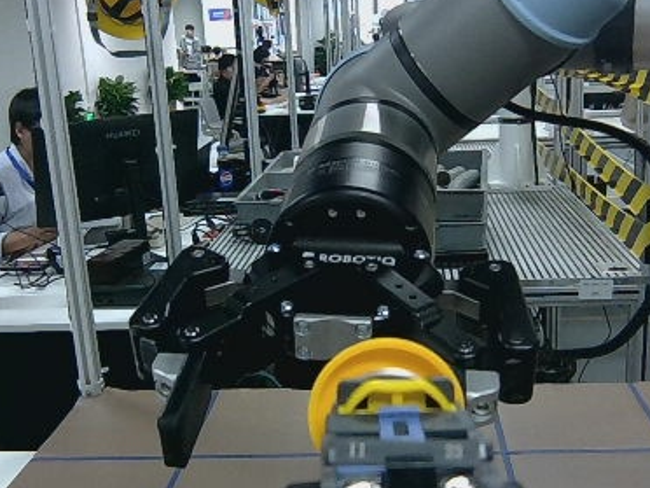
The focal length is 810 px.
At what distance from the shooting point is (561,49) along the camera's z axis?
0.41 metres

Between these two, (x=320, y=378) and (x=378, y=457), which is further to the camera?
(x=320, y=378)

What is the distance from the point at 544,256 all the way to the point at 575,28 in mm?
1863

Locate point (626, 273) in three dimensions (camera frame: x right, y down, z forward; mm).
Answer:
(748, 74, 1998)

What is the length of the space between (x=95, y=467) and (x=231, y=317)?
3.355 ft

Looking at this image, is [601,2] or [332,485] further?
[601,2]

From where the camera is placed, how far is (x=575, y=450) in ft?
3.91

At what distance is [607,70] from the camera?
51.6 cm

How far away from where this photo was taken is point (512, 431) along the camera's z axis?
1256mm

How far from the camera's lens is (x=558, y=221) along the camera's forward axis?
2558 mm

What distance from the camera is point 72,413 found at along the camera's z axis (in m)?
1.40

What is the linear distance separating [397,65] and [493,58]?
0.05 m

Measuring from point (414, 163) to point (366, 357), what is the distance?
0.619ft

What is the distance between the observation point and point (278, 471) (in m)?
1.18

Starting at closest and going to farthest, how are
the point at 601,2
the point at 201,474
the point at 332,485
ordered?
the point at 332,485, the point at 601,2, the point at 201,474

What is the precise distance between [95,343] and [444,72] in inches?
45.54

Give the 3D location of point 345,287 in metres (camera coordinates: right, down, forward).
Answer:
(0.008, 0.017, 0.309)

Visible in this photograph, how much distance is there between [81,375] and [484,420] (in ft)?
4.25

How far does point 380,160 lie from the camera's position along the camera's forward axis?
355 millimetres

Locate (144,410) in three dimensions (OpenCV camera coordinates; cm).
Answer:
(-31.1, 28.6, 140.3)

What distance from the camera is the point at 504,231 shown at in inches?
97.38

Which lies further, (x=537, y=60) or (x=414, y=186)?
(x=537, y=60)

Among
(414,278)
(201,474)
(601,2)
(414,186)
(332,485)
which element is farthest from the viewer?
(201,474)
